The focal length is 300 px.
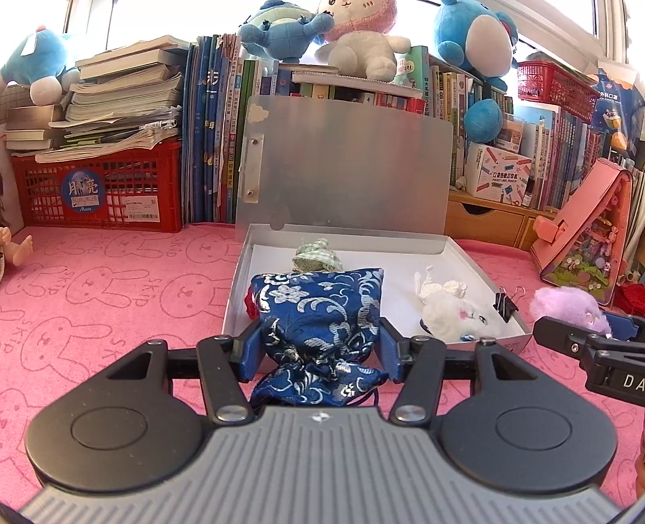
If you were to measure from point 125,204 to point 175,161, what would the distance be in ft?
0.363

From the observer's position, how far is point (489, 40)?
38.3 centimetres

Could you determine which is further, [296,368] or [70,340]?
[70,340]

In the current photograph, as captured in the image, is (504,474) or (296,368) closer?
(504,474)

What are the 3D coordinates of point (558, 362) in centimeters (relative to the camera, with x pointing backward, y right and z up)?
(-25.5, 27.6, -12.7)

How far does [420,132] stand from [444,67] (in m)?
0.164

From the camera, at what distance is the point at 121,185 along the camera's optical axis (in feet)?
1.256

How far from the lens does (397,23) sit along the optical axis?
41.9cm

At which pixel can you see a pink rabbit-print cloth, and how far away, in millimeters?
(101, 290), 273 millimeters

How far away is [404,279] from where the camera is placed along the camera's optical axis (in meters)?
0.374

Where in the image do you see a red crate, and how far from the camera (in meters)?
[97,190], 0.379 meters

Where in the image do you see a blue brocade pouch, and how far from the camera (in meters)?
(319, 315), 0.131 meters

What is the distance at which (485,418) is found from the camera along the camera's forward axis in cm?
5.2

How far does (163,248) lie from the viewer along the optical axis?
14.76 inches

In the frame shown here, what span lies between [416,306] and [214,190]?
1.069ft

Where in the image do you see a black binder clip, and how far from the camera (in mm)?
(506, 304), 290 mm

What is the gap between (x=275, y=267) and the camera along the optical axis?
0.365 m

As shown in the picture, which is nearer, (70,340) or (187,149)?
(70,340)

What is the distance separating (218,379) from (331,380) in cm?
5.3

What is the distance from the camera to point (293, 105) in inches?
15.48

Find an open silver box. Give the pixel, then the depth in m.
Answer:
(480, 278), 0.350 m

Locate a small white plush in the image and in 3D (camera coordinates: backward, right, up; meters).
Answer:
(456, 310), at (-0.251, 0.121, -0.052)

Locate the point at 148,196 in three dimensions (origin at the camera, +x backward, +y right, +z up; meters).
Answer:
(-0.395, -0.260, 0.086)
